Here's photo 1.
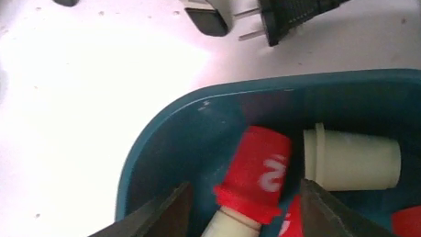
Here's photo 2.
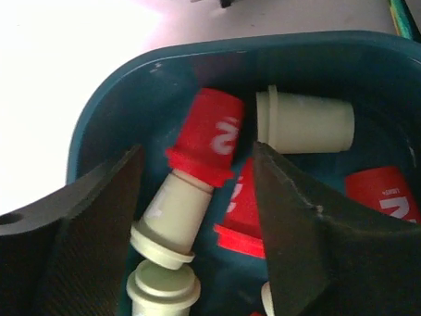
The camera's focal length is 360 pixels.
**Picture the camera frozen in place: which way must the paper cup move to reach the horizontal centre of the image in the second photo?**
Left.

